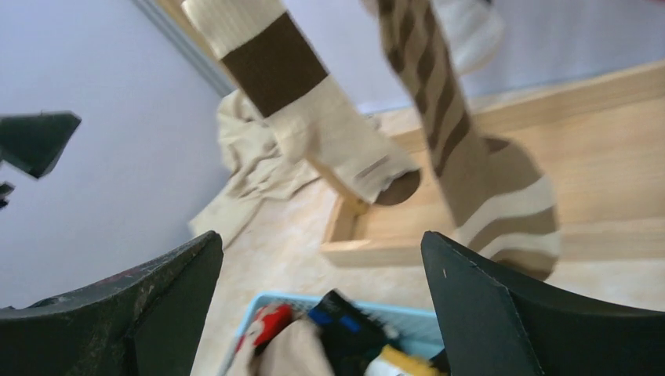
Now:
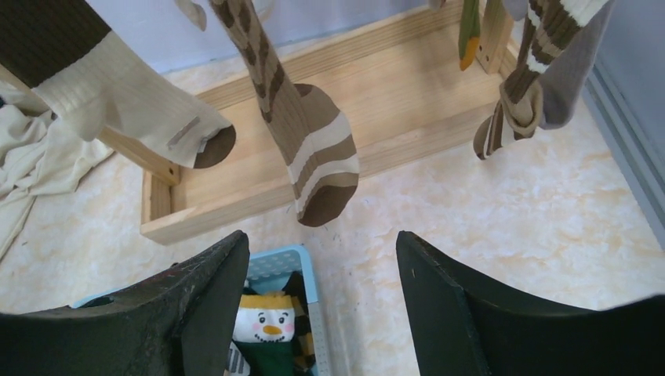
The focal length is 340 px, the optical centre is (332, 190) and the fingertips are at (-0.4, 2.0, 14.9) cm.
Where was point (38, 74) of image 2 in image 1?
[270, 108]
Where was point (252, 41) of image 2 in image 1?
[430, 89]
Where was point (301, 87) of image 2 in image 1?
[492, 142]
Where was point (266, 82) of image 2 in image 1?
[441, 133]
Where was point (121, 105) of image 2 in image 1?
[324, 138]
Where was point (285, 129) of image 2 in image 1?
[460, 187]
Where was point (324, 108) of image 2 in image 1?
[519, 170]
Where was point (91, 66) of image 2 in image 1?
[307, 104]
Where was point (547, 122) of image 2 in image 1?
out of view
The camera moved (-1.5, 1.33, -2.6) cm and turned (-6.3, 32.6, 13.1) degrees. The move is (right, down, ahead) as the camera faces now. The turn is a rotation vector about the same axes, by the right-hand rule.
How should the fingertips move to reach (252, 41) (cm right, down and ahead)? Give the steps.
In image 1: (430, 89)
Lens distortion: small
Without the rotation = (430, 89) rotated by (6.3, -32.6, -13.1) degrees = (200, 46)
Shift in x = 200 - 252 = -52 px
Pixels from centre = 200 - 332 = -132 px
Depth = (focal length * move right - pixels from centre * move ahead) / shift = (340 * (-1.5) - (-132) * (-2.6)) / (-52) = (-510 - 343.2) / (-52) = -853.2 / (-52) = 16.4 cm
Right of the camera = (x - centre x) * depth / focal length = (252 - 332) * 16.4 / 340 = -3.9 cm
Down from the camera = (y - centre y) * depth / focal length = (41 - 190) * 16.4 / 340 = -7.2 cm
From the fingertips = (right, down, depth) - fingertips = (-3.9, -7.2, 16.4) - (-0.4, 2.0, 14.9) = (-3.5, -9.2, 1.5) cm
Between the fingers? no
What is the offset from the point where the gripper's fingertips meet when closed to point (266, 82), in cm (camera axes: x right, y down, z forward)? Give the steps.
In image 1: (441, 133)
Lens distortion: small
Without the rotation = (441, 133) rotated by (6.3, -32.6, -13.1) degrees = (223, 92)
Shift in x = 223 - 266 = -43 px
Pixels from centre = 223 - 332 = -109 px
Depth = (focal length * move right - pixels from centre * move ahead) / shift = (340 * (-1.5) - (-109) * (-2.6)) / (-43) = (-510 - 283.4) / (-43) = -793.4 / (-43) = 18.5 cm
Right of the camera = (x - centre x) * depth / focal length = (266 - 332) * 18.5 / 340 = -3.6 cm
Down from the camera = (y - centre y) * depth / focal length = (82 - 190) * 18.5 / 340 = -5.9 cm
From the fingertips = (right, down, depth) - fingertips = (-3.6, -5.9, 18.5) - (-0.4, 2.0, 14.9) = (-3.2, -7.9, 3.6) cm
Between the fingers? no
